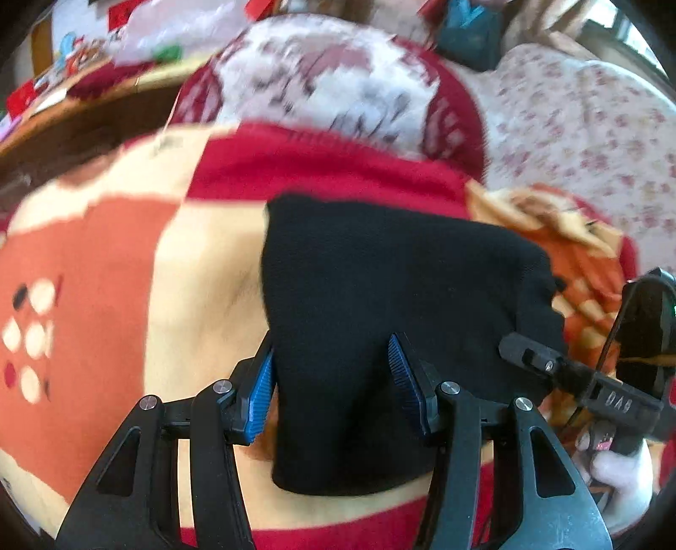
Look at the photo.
Operator: Estimate the real-world distance between the point at column 543, row 223 and the point at column 306, row 218.
Robot: 31.4 cm.
Operator: In terms of depth, which comes first from the camera: the point at column 170, row 145 or the point at column 306, row 218?
Robot: The point at column 306, row 218.
Operator: Measure how far the point at column 184, row 108 and the point at column 341, row 67 are from each other.
Robot: 23.2 cm.
Operator: Depth of the point at column 229, row 164 from the viewer?
Robot: 20.5 cm.
Operator: Which object lies further away from the lens, the point at column 184, row 108 or the point at column 236, row 130?
Robot: The point at column 184, row 108.
Operator: Based on this photo, what's the distance between the point at column 236, row 130 and the point at column 229, row 164?
Robot: 5.3 cm.
Operator: Camera distance of the point at column 543, row 223?
Robot: 25.1 cm.
